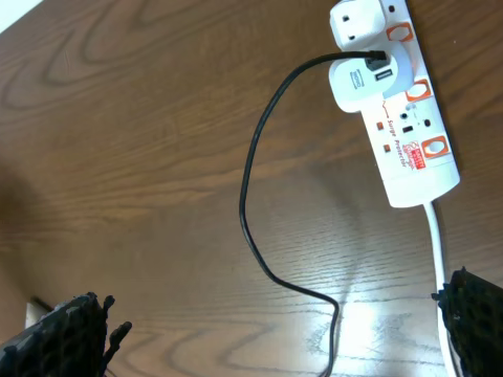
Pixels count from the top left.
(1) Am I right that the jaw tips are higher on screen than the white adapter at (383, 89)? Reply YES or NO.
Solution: NO.
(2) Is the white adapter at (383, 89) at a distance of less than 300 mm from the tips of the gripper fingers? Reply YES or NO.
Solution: YES.
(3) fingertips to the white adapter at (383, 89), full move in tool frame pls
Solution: Right: 101 mm, up: 27 mm, forward: 224 mm.
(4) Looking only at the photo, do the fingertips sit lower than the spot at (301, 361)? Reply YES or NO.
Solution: NO.
